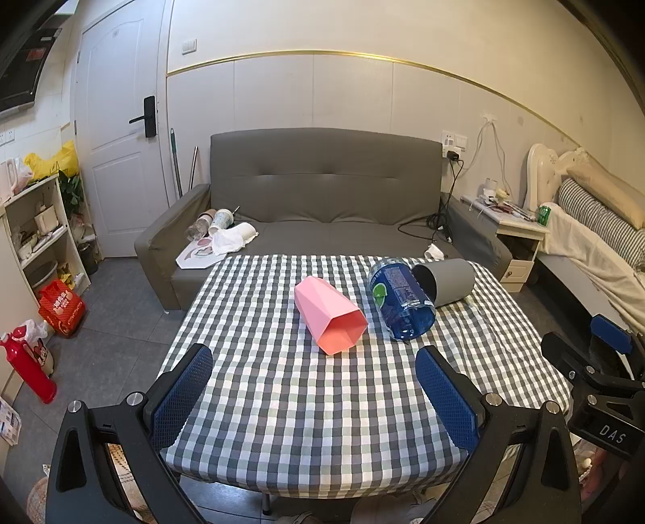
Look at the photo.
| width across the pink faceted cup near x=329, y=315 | 5.7 cm. |
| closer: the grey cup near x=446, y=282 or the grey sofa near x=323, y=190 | The grey cup. |
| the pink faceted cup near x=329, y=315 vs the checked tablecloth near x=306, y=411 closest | The checked tablecloth. |
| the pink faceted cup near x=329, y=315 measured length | 10.9 cm. |
